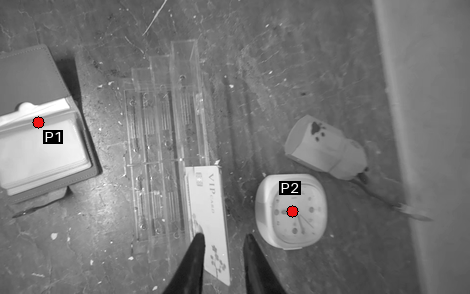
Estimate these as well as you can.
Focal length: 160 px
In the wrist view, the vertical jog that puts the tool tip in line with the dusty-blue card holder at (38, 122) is 2.3 centimetres up.
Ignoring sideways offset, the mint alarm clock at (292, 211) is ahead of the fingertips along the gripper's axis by 10.4 centimetres.
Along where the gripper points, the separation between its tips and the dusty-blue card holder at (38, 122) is 13.5 centimetres.
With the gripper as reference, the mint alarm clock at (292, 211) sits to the right.
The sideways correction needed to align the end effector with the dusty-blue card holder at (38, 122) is 22.7 centimetres to the left.
